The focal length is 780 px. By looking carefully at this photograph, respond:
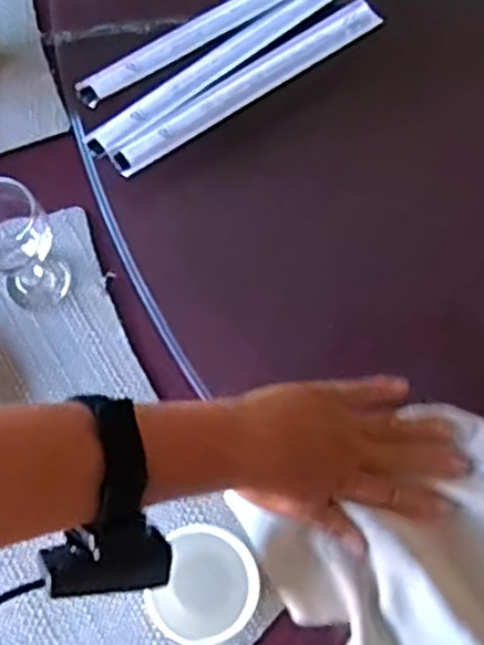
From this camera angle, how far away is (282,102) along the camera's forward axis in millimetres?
861

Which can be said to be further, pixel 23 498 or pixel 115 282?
pixel 115 282

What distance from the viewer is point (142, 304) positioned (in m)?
0.635

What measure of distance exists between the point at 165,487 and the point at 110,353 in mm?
210

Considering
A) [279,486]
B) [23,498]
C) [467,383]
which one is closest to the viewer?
[23,498]

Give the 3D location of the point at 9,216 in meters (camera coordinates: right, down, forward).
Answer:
(-0.178, -0.081, 0.588)

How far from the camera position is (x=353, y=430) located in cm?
54.6

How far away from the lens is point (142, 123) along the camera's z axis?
0.644m

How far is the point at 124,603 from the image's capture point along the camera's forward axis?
22.37 inches

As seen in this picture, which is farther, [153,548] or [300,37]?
[300,37]

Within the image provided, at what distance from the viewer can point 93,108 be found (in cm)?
64.6

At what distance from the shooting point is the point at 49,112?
69.0cm

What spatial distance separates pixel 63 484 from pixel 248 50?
43.2 cm

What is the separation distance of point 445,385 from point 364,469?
0.397 metres

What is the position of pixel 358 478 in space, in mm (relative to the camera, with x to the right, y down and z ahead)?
(79, 106, 543)

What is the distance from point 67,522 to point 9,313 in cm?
27.9

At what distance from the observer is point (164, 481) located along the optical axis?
432mm

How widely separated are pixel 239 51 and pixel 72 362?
301mm

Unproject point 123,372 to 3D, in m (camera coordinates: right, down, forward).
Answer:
(-0.094, 0.039, 0.619)

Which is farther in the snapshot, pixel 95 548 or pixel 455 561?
pixel 455 561

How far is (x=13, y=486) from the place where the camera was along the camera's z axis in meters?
0.370

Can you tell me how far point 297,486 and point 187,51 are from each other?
0.384m

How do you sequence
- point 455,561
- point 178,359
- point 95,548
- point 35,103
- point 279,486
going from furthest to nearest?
point 35,103
point 178,359
point 455,561
point 279,486
point 95,548
